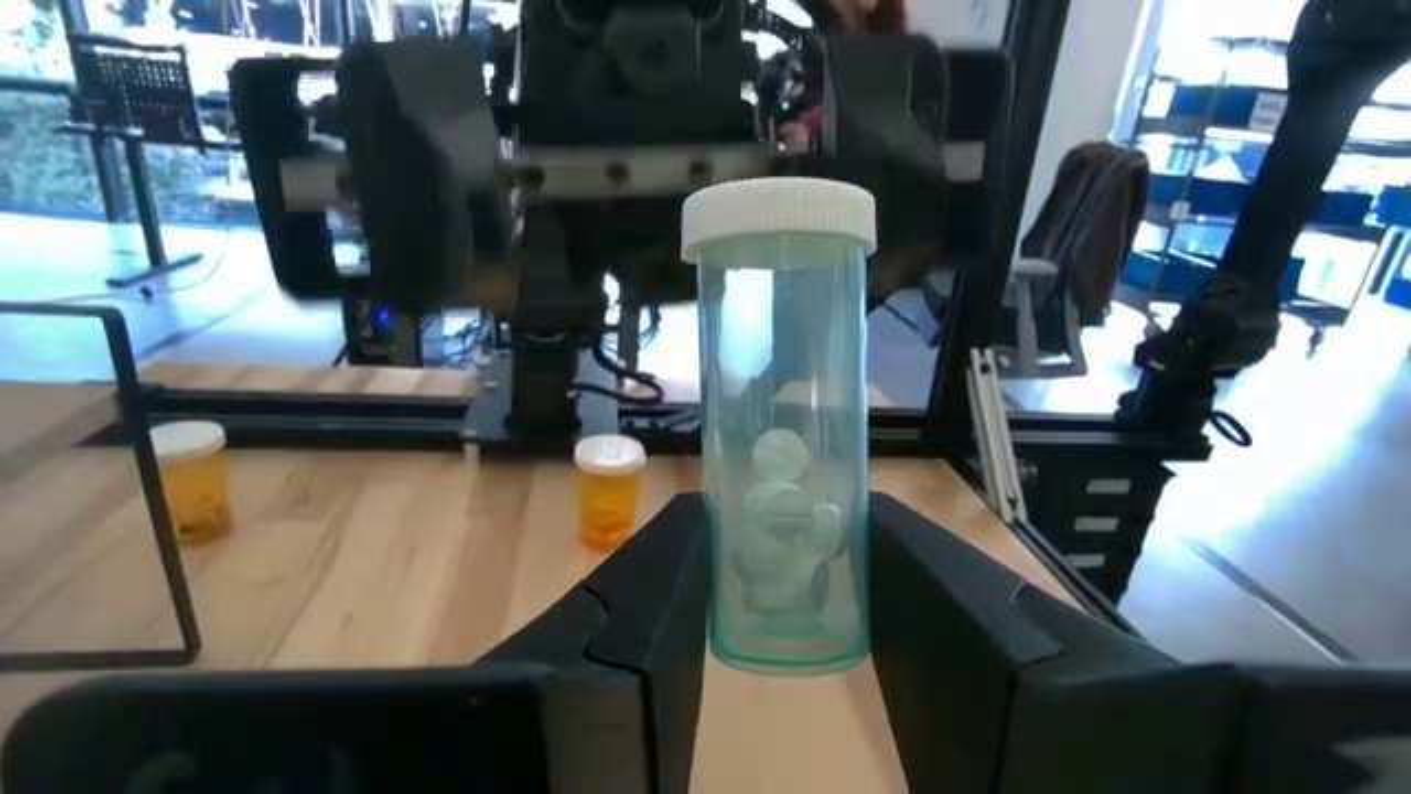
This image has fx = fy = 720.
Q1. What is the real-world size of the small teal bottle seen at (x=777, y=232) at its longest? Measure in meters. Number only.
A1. 0.065

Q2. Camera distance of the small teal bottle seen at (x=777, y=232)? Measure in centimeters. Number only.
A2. 9.4

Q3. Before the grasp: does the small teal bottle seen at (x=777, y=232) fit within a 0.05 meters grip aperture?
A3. Yes.

